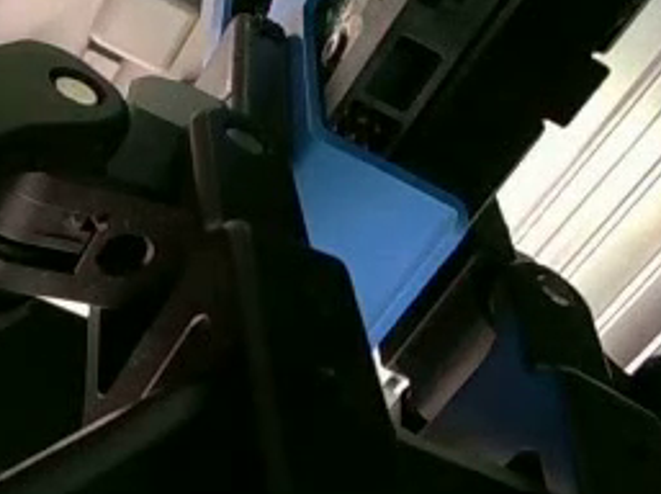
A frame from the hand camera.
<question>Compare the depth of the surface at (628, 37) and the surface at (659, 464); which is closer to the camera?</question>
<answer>The surface at (659, 464)</answer>
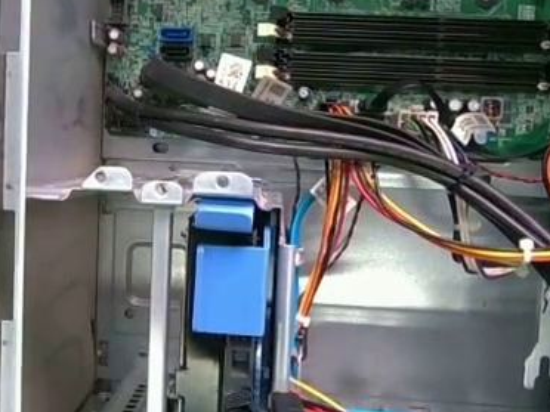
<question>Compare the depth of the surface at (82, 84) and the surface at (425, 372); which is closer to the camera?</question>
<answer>The surface at (82, 84)</answer>
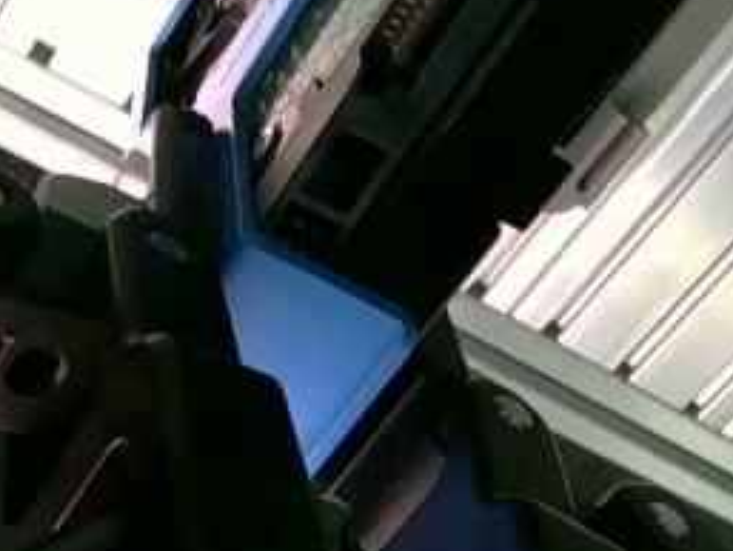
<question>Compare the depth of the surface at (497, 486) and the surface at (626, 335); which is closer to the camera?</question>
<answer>The surface at (497, 486)</answer>
